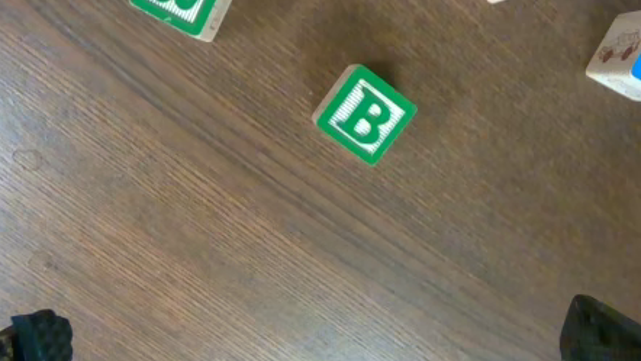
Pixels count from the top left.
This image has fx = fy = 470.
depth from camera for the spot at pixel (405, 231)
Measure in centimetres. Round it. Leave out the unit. 23
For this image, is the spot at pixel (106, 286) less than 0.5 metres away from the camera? yep
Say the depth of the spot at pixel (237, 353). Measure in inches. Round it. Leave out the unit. 10
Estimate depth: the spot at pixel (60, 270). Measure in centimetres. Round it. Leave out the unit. 23
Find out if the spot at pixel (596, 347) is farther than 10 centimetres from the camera nope
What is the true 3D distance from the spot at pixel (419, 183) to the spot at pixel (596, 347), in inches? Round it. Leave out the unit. 6
